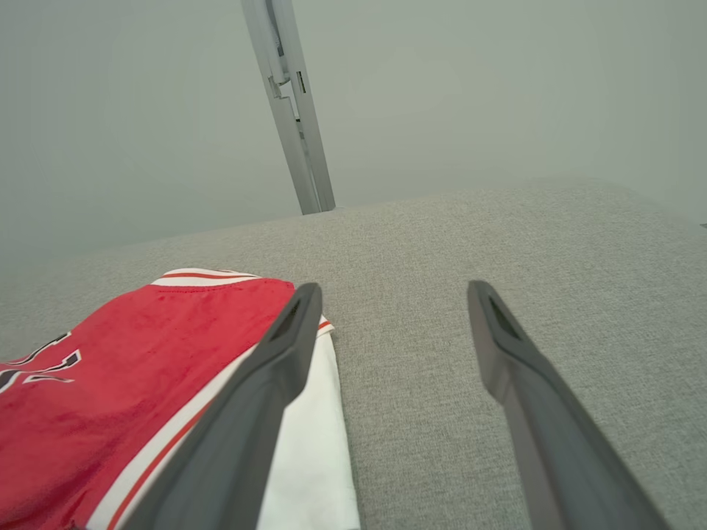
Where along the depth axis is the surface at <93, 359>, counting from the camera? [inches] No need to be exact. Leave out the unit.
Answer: 9
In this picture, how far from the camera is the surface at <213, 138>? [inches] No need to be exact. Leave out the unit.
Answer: 27
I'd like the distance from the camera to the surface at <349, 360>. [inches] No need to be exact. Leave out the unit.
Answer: 9
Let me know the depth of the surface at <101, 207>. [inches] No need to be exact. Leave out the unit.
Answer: 30
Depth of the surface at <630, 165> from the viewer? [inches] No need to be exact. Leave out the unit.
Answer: 28
